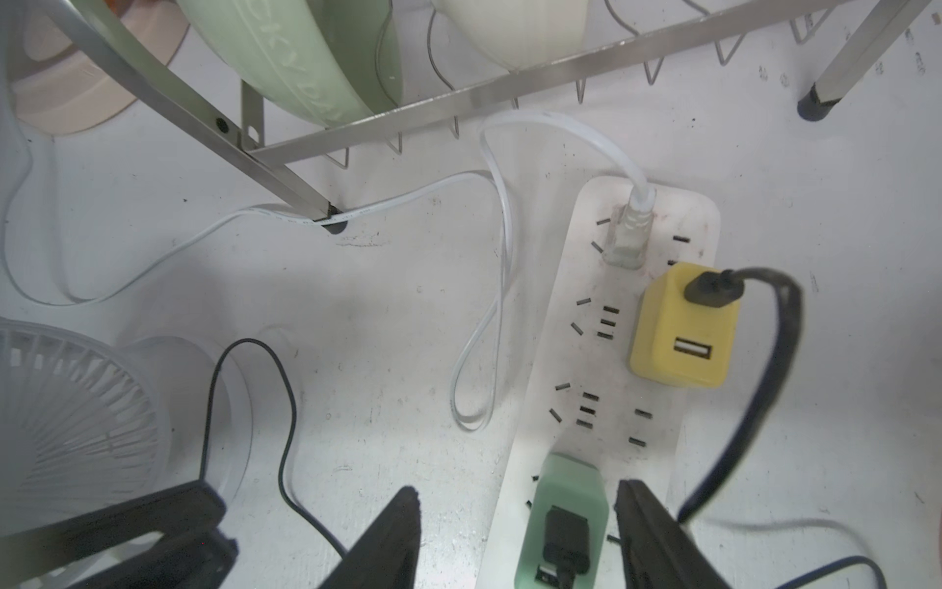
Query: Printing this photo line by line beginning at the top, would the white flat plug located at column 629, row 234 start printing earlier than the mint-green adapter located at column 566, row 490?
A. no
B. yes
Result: B
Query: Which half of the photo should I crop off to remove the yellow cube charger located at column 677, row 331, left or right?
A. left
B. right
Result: B
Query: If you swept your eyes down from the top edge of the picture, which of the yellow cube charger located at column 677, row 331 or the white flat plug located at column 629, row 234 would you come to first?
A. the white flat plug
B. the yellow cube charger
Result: A
